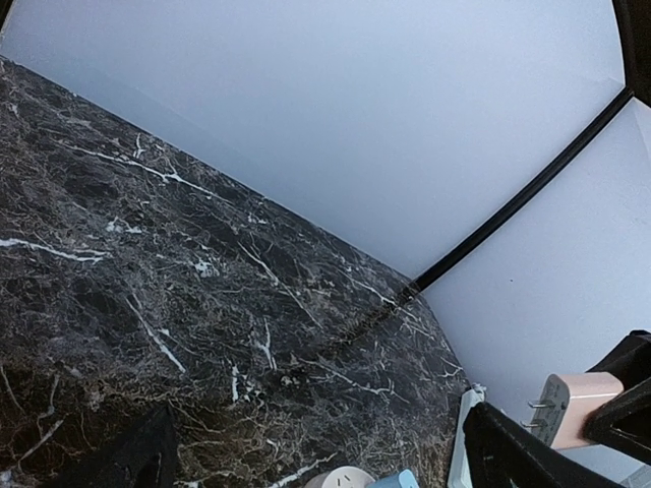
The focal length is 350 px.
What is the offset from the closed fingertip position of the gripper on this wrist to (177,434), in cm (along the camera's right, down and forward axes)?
(-11.2, 9.4, 13.9)

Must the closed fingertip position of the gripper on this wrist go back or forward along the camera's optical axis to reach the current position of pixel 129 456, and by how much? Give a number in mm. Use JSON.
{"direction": "back", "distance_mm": 29}

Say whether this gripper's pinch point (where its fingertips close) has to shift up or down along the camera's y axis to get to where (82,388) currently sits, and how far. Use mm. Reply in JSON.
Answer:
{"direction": "down", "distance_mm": 50}

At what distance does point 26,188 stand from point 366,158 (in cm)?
58.8

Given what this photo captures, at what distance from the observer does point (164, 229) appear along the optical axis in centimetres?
38.4

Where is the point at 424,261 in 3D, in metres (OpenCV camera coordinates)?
(0.317, 0.048, 0.997)

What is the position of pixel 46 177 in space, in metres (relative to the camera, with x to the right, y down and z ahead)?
(-0.285, -0.072, 0.287)

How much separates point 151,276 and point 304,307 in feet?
0.755

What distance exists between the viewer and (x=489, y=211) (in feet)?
3.038

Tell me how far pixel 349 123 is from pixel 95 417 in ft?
1.945

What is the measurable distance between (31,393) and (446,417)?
623mm

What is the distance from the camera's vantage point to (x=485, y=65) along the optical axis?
1.943ft

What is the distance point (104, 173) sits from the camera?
1.185ft

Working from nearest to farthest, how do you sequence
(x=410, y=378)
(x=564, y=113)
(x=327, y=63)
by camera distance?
(x=327, y=63)
(x=410, y=378)
(x=564, y=113)

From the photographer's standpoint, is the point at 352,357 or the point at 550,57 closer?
the point at 352,357

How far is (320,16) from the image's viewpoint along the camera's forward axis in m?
0.467

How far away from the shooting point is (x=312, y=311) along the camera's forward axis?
500 millimetres

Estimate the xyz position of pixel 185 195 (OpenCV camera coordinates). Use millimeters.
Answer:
(-183, -69, 459)

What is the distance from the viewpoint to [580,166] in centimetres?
79.8

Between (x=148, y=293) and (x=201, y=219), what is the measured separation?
0.549 ft

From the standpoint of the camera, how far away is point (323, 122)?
60.4 cm

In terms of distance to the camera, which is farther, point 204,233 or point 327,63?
point 327,63

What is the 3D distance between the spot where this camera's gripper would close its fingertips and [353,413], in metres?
0.349

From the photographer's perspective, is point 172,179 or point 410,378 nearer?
point 172,179

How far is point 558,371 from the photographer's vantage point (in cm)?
67.4

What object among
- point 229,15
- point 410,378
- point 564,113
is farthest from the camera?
point 564,113

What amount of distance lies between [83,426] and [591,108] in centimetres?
122.5
